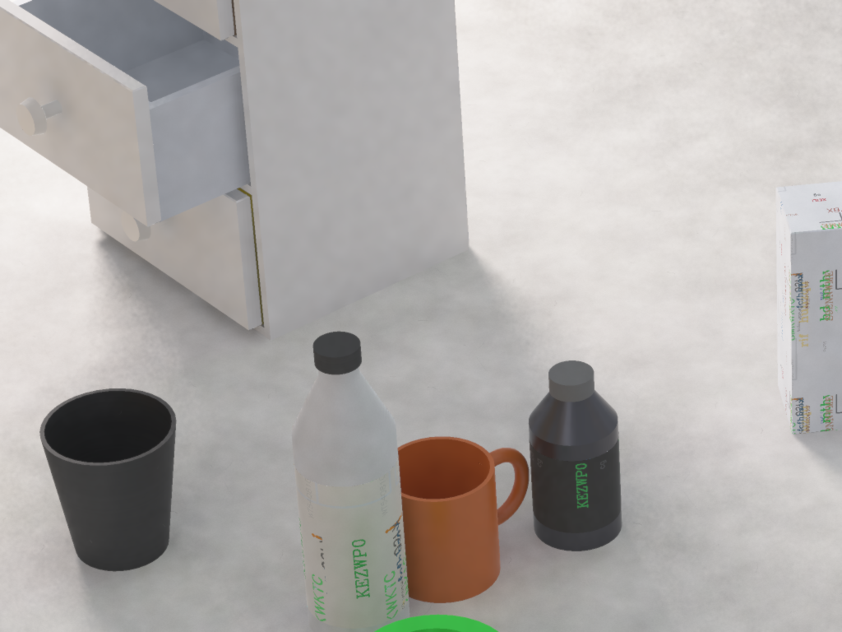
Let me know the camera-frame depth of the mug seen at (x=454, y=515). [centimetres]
254
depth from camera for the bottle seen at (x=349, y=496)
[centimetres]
248
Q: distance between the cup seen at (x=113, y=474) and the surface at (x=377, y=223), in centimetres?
39
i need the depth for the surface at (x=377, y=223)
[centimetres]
288
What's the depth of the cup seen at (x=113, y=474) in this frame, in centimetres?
257
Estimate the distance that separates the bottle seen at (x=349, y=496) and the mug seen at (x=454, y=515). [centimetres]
9
